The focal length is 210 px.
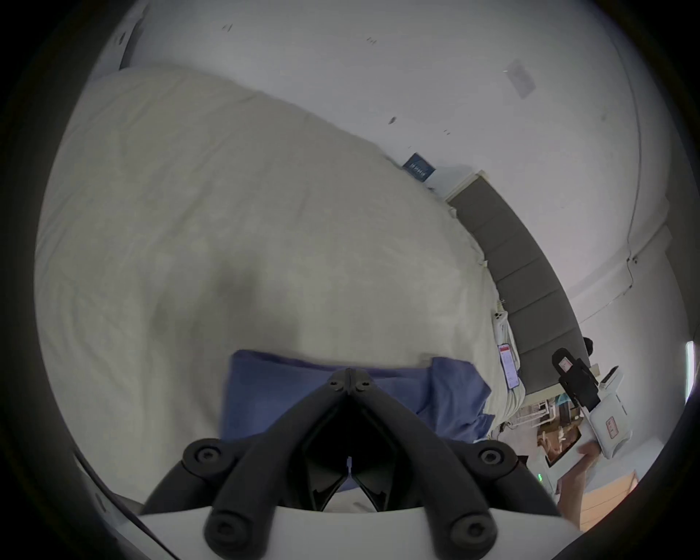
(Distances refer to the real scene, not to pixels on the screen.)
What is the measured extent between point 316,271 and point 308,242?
4.6cm

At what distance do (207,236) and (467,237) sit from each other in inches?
38.35

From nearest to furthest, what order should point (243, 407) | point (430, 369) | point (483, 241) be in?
point (243, 407), point (430, 369), point (483, 241)

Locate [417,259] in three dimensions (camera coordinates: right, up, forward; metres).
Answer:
(0.156, 0.051, 0.466)

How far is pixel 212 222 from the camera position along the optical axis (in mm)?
207

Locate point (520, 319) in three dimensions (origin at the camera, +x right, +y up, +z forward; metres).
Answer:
(0.657, -0.150, 0.614)

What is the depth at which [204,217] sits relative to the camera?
0.666 feet

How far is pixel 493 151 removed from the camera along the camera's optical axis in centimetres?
90.5

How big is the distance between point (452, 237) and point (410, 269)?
1.443ft

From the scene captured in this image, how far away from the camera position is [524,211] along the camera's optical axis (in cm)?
126.8

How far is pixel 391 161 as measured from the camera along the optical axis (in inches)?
34.92

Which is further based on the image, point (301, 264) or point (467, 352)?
point (467, 352)

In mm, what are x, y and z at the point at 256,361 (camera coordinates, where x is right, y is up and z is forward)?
(-87, -75, 169)

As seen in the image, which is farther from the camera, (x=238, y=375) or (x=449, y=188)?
(x=449, y=188)

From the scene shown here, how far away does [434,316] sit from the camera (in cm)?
39.9

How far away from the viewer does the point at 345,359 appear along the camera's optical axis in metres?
0.236

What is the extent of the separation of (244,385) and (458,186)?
139.3 centimetres

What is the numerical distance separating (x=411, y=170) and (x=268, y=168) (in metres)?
1.003

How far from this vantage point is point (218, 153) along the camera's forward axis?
25.9 centimetres

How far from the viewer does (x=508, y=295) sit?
68.8cm

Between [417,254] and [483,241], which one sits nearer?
[417,254]

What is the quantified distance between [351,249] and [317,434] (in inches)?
11.73

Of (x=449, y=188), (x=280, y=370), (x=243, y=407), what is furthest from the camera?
(x=449, y=188)
